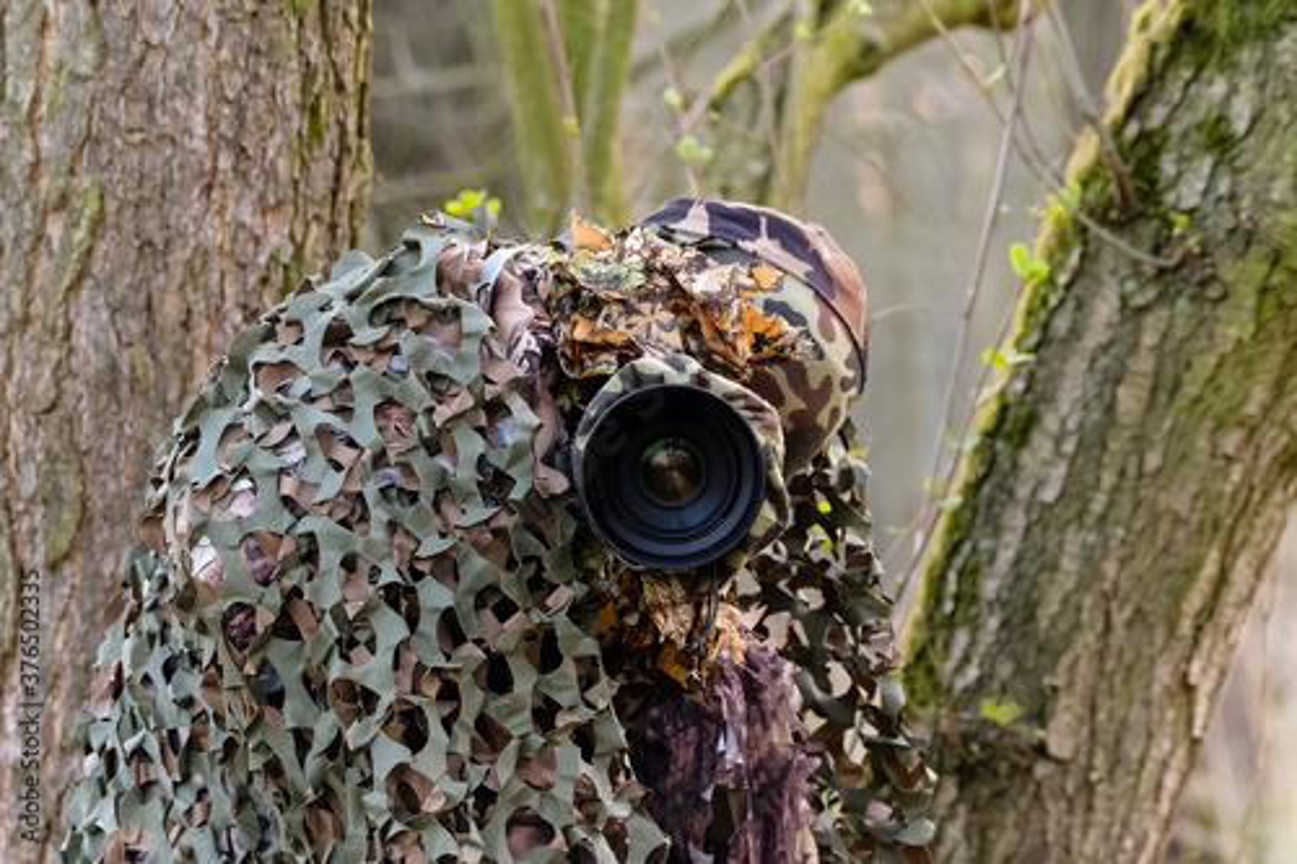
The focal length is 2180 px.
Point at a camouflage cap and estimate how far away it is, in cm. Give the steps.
Location: (792, 299)
Opposite edges: (732, 203), (844, 419)
Size in pixels = sqrt((844 - 732)^2 + (419 - 203)^2) = 243 px
Real size ≈ 17.2 cm
Depth = focal length * real size / size in pixels = 2180 * 17.2 / 243 = 154.3 cm
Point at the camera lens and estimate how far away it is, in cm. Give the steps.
Location: (670, 476)
Opposite edges: (579, 429), (756, 517)
Size in pixels = sqrt((756 - 579)^2 + (517 - 429)^2) = 198 px
Real size ≈ 12.5 cm
Depth = focal length * real size / size in pixels = 2180 * 12.5 / 198 = 137.6 cm
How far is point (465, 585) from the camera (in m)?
1.42
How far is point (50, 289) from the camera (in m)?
1.80
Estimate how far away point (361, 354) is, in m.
1.48
